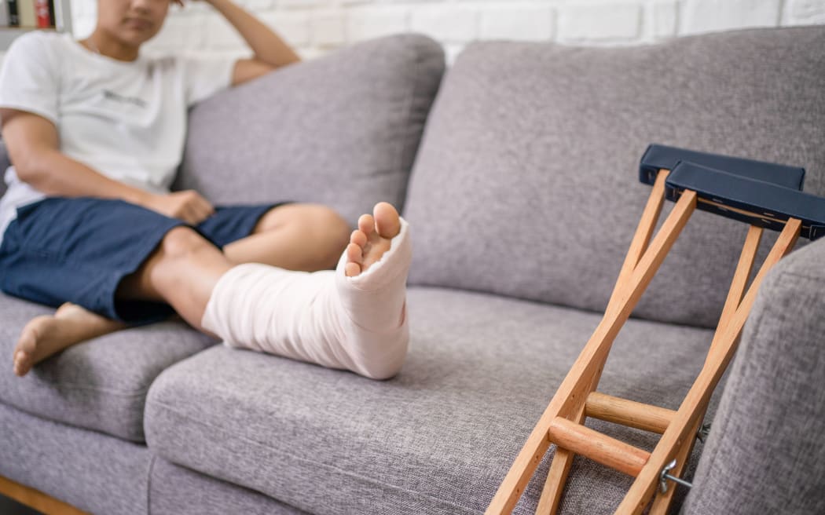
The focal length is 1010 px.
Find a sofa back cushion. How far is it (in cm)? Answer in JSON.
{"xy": [319, 129], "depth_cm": 179.5}
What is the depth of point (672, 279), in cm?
142.2
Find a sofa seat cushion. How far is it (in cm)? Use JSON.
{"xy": [410, 411], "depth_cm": 115.9}
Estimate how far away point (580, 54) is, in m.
1.589
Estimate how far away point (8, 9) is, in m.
2.138
